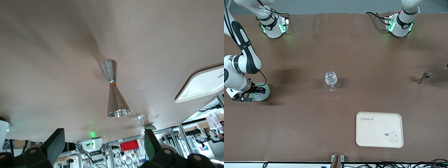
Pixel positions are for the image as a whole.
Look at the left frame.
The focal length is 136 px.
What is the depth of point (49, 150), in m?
0.117
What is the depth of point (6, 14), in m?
0.170
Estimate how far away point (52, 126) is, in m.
0.647
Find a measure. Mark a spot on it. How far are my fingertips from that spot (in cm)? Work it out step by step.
Where the fingertips would meet: at (104, 136), depth ≈ 16.4 cm
Measure: at (112, 92), depth ≈ 26.9 cm
Forward = object depth - fingertip depth = 26.9 - 16.4 = 10.5 cm
Right of the fingertips ≈ 1.0 cm
Down from the fingertips ≈ -4.8 cm
Straight-line distance = sqrt(forward^2 + right^2 + down^2) = sqrt(10.5^2 + 1.0^2 + (-4.8)^2) = 11.6 cm
